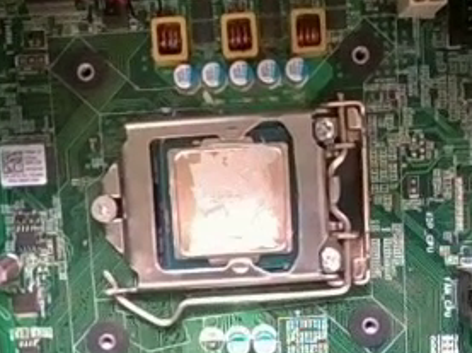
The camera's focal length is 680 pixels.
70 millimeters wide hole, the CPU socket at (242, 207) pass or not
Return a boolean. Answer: True
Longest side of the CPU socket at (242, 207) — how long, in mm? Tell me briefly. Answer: 73 millimeters.
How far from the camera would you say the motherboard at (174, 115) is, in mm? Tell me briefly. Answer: 183 millimeters or so.
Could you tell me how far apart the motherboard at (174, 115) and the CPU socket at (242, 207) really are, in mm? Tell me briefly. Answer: About 31 millimeters, straight-line.
